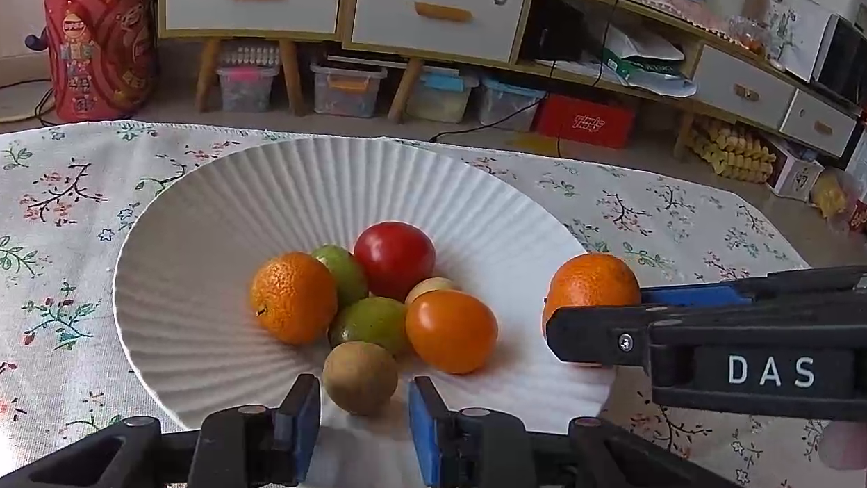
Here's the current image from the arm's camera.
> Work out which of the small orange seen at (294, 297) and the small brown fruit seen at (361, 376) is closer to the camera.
The small brown fruit.
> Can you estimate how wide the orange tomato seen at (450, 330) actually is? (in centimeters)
4.0 cm.
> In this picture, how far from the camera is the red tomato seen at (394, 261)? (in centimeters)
23.0 cm.
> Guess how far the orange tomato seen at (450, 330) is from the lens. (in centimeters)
19.3 cm.
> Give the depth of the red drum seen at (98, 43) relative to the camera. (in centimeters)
91.8 cm.
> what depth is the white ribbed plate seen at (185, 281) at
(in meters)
0.203 m.
